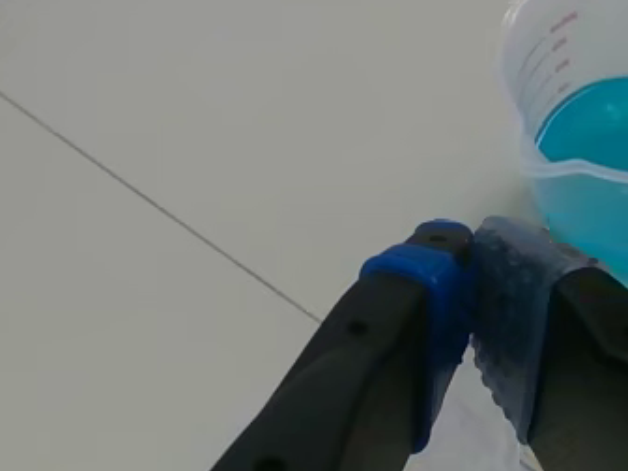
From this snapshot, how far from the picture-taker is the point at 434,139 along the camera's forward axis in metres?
0.314

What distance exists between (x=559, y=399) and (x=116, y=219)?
28.4cm

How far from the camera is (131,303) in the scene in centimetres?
32.1

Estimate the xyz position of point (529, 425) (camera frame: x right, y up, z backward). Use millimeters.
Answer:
(30, -27, -100)

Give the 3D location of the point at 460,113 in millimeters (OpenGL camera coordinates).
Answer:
(64, 54, -316)

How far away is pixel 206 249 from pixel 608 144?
0.170 m

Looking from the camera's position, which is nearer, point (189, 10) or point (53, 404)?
point (53, 404)

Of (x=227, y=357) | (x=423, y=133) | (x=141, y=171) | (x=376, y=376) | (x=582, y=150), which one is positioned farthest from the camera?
(x=141, y=171)

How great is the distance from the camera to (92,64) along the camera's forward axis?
401 mm

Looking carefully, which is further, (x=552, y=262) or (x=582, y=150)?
(x=582, y=150)

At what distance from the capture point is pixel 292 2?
380 mm

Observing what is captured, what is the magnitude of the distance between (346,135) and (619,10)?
130mm

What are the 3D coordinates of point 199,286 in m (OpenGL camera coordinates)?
(-0.047, -0.021, -0.315)

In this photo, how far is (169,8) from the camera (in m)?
0.406

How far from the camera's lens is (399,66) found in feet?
1.112

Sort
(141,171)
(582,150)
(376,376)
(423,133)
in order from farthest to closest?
(141,171) > (423,133) > (582,150) > (376,376)

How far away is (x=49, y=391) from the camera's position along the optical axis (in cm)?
31.4

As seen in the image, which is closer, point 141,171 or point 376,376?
point 376,376

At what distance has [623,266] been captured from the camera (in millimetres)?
244

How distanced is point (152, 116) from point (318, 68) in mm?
85

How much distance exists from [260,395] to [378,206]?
0.293 feet

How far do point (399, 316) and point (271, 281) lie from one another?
219mm

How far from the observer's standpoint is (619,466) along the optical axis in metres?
0.074
